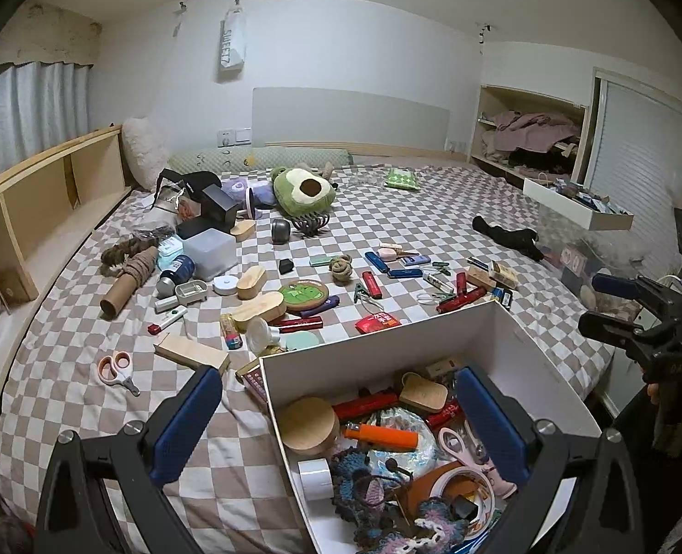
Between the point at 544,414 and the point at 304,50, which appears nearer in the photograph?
the point at 544,414

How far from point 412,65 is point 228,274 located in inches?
59.25

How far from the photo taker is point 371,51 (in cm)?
113.6

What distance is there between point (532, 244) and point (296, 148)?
1.104m

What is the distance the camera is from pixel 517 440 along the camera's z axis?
0.205 feet

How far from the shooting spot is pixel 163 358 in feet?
1.141

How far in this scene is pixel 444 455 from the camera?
26.5cm

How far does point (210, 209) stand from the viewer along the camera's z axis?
0.661m

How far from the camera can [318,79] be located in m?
1.164

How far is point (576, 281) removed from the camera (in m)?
0.580

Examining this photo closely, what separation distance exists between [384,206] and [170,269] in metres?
0.702

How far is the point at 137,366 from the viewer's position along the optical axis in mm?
322

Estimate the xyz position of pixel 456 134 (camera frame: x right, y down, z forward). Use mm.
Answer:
(749, -935, 1566)

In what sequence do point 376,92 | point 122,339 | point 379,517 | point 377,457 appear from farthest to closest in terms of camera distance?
point 376,92 > point 122,339 > point 377,457 > point 379,517

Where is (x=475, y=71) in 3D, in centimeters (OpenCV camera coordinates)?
(87.2, -134.1, 132.1)

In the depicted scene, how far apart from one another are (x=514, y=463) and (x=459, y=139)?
1953mm

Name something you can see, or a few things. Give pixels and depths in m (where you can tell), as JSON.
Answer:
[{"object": "orange lighter", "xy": [381, 436], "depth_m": 0.262}, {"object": "wooden block", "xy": [191, 353], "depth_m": 0.349}, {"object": "round wooden lid", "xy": [310, 424], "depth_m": 0.267}, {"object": "checkered bed", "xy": [87, 408]}, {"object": "white bag", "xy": [232, 41]}, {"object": "avocado plush", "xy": [301, 191], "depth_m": 0.773}]

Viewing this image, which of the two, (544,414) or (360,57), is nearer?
(544,414)
